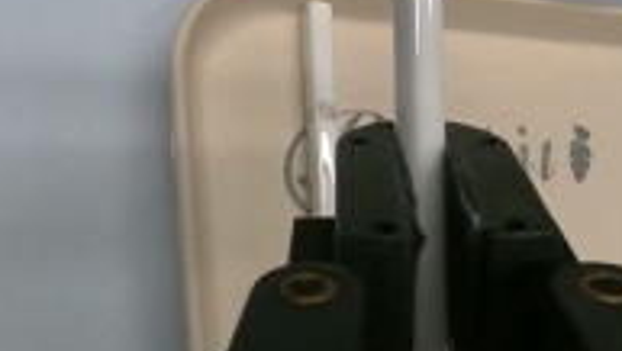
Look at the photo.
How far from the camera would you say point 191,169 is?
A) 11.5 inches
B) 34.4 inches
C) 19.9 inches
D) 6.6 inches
D)
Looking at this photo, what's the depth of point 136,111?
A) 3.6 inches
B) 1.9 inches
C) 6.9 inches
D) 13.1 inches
C)
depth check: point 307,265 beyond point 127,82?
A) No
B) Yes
A)
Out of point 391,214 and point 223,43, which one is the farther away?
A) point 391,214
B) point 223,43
B)
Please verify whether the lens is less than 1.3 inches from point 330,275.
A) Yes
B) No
B)
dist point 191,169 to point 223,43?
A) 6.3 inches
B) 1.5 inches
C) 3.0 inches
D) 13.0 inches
B)
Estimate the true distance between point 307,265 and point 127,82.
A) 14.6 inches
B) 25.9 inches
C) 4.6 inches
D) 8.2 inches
C)
